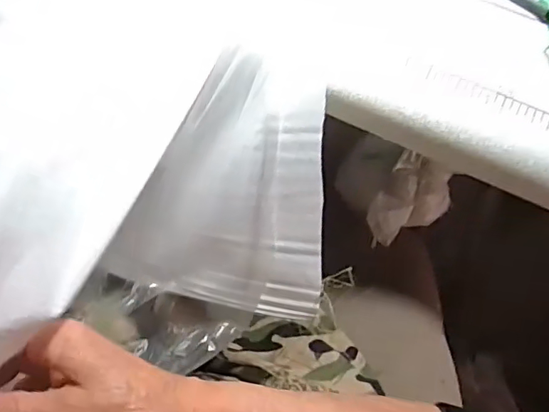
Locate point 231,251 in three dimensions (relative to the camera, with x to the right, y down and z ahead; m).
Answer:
(-0.032, 0.033, 0.365)

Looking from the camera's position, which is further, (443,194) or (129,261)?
(443,194)

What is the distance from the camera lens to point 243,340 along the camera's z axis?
1.744 ft

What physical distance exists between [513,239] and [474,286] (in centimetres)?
10.0

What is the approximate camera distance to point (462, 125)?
0.36 meters

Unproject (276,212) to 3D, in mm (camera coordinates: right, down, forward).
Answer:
(0, 4, 345)

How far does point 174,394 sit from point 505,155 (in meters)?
0.26

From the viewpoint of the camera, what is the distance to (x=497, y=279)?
923 millimetres

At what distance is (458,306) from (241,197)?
27.94 inches

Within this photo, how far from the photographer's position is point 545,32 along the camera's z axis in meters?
0.38

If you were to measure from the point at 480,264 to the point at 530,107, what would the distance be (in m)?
0.63

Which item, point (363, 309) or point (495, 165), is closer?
point (495, 165)

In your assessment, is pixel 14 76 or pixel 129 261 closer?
pixel 14 76

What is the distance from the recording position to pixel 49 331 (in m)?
0.25

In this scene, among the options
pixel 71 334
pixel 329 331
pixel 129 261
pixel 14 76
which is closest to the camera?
pixel 71 334

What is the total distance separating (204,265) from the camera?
14.87 inches

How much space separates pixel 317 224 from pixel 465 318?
0.69 meters

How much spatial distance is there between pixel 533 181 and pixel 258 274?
0.609 feet

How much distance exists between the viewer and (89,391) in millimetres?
238

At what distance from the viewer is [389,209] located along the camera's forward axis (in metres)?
0.53

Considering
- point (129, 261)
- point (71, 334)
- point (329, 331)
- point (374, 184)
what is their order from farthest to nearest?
point (374, 184) > point (329, 331) > point (129, 261) > point (71, 334)

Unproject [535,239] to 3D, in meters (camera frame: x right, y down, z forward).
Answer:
(0.394, 0.051, 0.892)

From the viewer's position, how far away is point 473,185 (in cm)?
96.1
